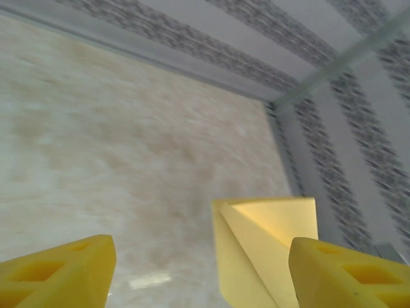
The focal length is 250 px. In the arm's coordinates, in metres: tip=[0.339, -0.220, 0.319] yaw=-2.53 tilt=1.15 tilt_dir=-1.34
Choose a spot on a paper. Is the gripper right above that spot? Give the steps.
Paper: pixel (269, 243)
Where the gripper would land: (36, 290)
Offset right in the picture ≈ 0.113 m
Offset up in the picture ≈ 0.027 m
Picture right, in the arm's axes = (cos(yaw), sin(yaw)) = (cos(-2.53), sin(-2.53)) = (-0.819, -0.574)
Picture up, in the arm's axes = (-sin(yaw), cos(yaw)) = (0.574, -0.819)
Move = offset right × picture right + offset up × picture up = 0.113 × (-0.819, -0.574) + 0.027 × (0.574, -0.819) = (-0.077, -0.087) m
Goal = tip + move = (0.339, -0.220) + (-0.077, -0.087) = (0.262, -0.307) m
Distance to move = √((-0.077)² + (-0.087)²) = 0.116 m
Lined up (within 0.02 m)? 0.116 ≥ 0.02, so no
